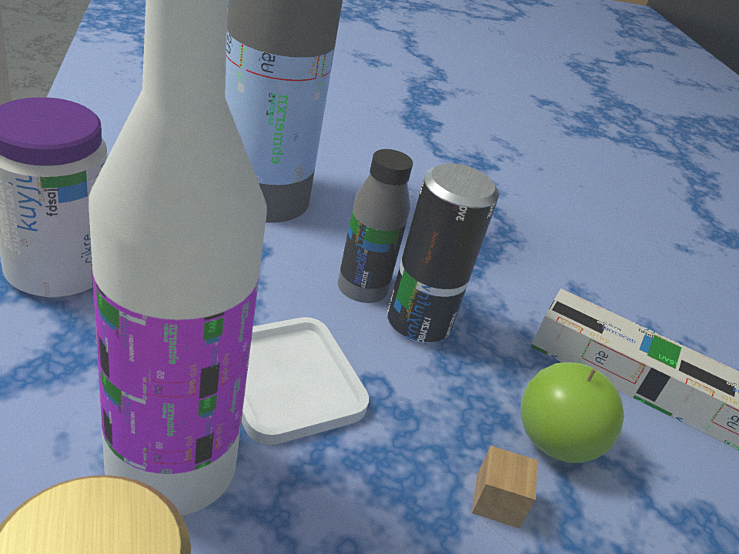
Query: From the camera, how far is the cube at (505, 487)? Round it. Tell me briefly.
Result: Depth: 42 cm.
Query: Find the depth of the jar at (48, 194). Round it. Tell me briefly.
Result: 46 cm, roughly.
Query: checking depth order, the tray at (299, 383) or the surface at (443, 155) nearer the camera? Tell me briefly.
Result: Going with the tray at (299, 383).
Query: How far from the jar at (48, 194) is the bottle at (376, 228)? Round it. Tell me briefly.
Result: roughly 23 cm
Query: Which one's further back, the bottle at (376, 228) or the surface at (193, 365)? Answer in a sentence.
Result: The bottle at (376, 228) lies farther out.
